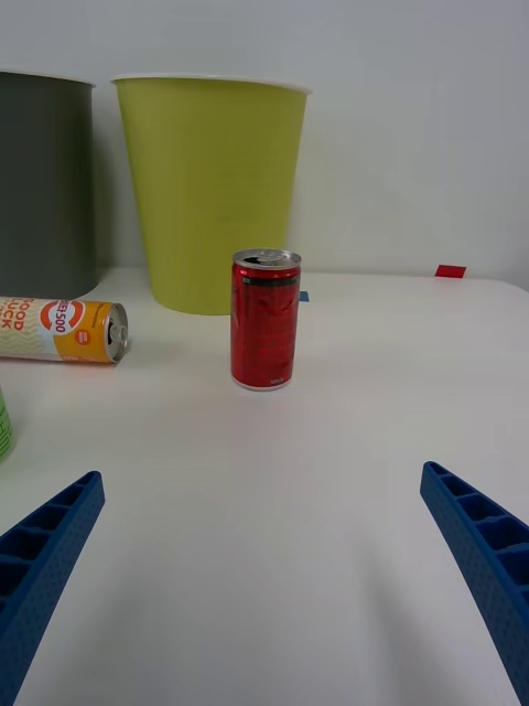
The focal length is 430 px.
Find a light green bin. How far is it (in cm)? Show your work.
Location: (204, 172)
Opposite edges: (189, 311), (211, 77)
Size in the image = sqrt((211 - 189)**2 + (311 - 77)**2) = 235 px
True size ~ 23.0 cm
Distance = focal length * true size / size in the image = 430 * 23.0 / 235 = 42.1 cm
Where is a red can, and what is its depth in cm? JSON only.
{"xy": [265, 295], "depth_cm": 31.1}
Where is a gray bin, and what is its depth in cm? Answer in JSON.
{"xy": [46, 190], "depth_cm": 44.9}
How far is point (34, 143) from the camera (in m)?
0.422
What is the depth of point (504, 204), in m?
0.612
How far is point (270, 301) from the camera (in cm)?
31.4
